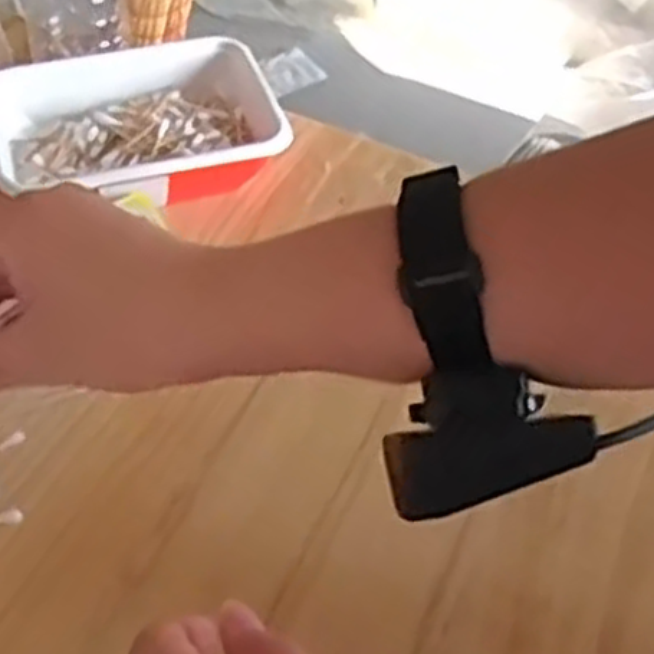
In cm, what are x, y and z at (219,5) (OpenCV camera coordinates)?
(-16.7, -49.6, 157.0)

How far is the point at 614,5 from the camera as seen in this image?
1650mm

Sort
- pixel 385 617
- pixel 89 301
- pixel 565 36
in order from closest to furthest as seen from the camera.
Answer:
pixel 89 301 → pixel 385 617 → pixel 565 36

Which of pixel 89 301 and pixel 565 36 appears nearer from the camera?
pixel 89 301

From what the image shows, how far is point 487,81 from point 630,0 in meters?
0.305

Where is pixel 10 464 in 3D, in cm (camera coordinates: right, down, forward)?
(-14.9, 6.4, 49.8)

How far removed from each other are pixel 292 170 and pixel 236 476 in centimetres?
21.2

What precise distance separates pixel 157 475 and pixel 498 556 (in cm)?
16.4

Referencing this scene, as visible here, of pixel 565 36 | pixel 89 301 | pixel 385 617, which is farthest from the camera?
pixel 565 36

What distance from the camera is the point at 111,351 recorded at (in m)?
0.387

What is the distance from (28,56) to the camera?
2.149 ft

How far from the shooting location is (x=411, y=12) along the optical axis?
160.9cm

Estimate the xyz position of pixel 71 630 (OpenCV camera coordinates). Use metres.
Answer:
(-0.110, 0.129, 0.461)

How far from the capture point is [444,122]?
157.4cm

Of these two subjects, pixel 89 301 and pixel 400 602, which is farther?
pixel 400 602

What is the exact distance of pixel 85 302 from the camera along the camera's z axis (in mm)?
382

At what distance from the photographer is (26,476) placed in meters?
0.496

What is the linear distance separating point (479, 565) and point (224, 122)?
1.027 feet

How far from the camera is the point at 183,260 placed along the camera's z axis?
378 mm

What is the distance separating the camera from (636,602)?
0.470m

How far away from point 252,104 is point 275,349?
1.003 feet
